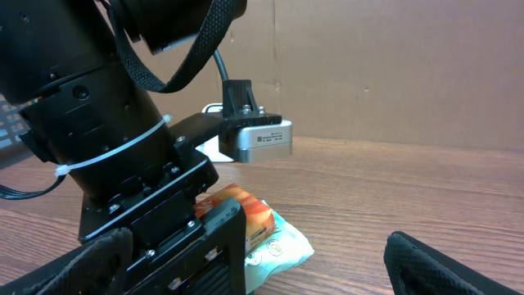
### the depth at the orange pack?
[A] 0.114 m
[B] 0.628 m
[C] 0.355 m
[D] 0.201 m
[D]

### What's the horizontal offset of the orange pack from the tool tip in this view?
0.001 m left

